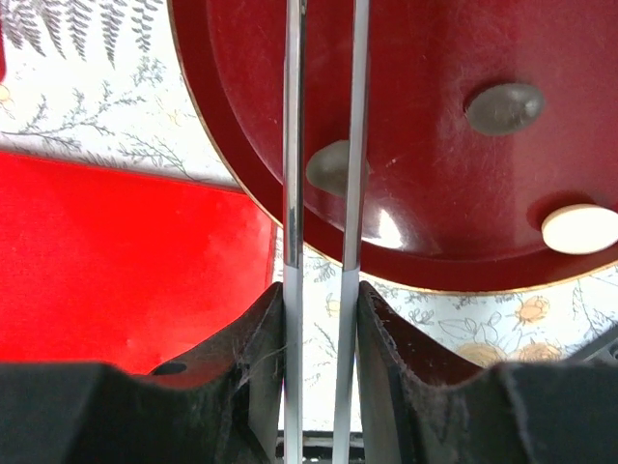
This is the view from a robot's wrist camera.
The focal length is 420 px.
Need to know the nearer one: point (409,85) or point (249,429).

Of point (409,85) and point (249,429), the one in front from the camera's view is point (249,429).

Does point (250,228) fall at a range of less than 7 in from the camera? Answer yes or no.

no

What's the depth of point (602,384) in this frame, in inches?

The distance between the lens and point (602,384) is 1.2 in.

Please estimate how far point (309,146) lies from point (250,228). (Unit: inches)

The distance separating point (309,146) and point (250,228) is roughly 2.6 in.

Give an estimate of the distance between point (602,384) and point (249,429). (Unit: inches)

A string stretched from point (602,384) to point (249,429) would measure 2.1 in.

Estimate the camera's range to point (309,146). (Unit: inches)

Point (309,146) has a depth from the camera of 9.5 in.

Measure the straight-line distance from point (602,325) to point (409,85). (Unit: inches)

Measured in 3D, the distance from point (602,325) to point (409,85) is 7.7 in.

